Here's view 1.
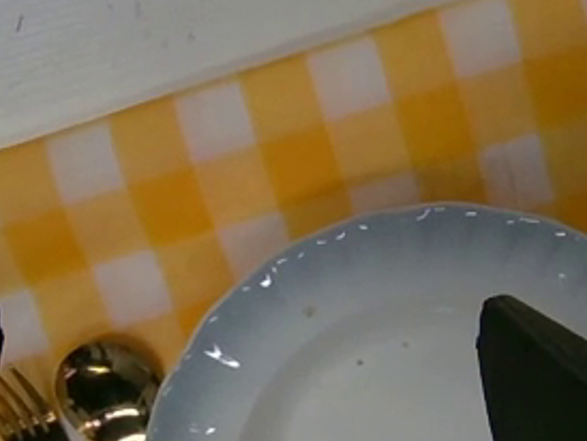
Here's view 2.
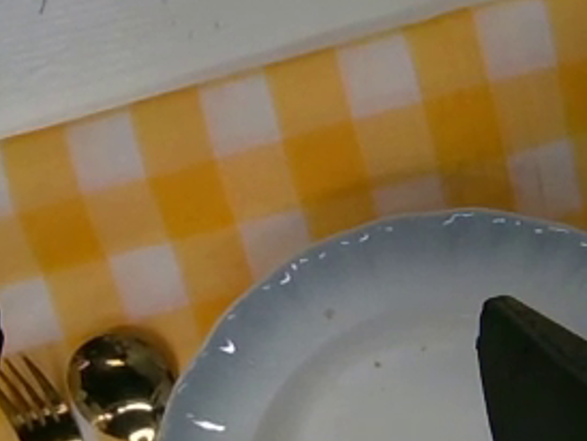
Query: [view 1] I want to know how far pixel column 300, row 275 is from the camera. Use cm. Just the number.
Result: 28.5
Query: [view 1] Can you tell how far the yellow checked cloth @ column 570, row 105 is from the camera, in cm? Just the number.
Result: 30.0
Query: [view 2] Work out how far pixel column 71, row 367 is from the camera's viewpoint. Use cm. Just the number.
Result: 30.8
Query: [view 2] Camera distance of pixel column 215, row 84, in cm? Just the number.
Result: 29.8
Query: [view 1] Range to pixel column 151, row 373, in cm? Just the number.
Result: 31.2
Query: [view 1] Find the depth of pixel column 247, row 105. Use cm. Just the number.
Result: 30.2
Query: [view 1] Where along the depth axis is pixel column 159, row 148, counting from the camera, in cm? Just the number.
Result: 30.5
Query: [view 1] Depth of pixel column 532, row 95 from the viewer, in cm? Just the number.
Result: 30.0
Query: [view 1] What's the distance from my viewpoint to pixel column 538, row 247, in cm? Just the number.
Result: 28.0
